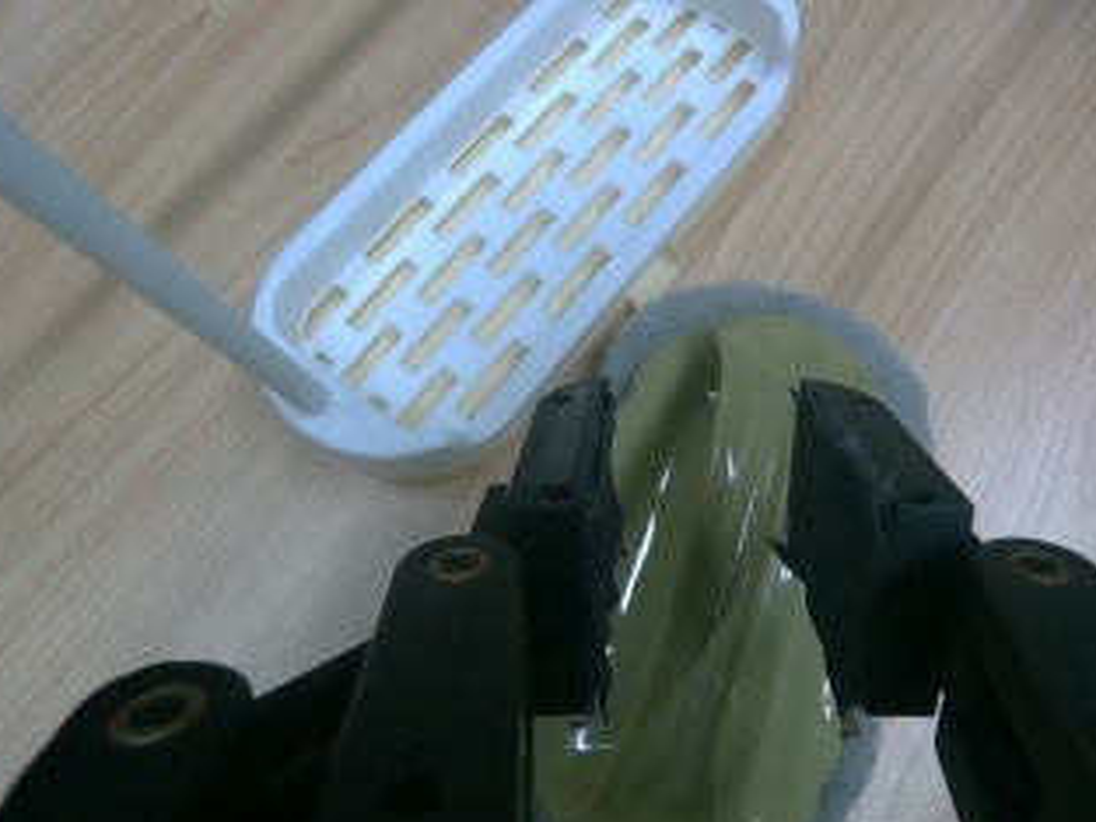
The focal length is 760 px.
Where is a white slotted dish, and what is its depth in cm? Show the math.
Position in the image: (456, 271)
Edges: (428, 109), (629, 293)
Apparent size = √((629 - 428)² + (293 - 109)²) = 273 px
True size ≈ 6.7 cm
Depth = focal length · true size / apparent size = 760 · 6.7 / 273 = 18.7 cm
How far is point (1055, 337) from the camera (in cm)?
19.8
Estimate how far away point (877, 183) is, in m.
0.210
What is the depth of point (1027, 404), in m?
0.193
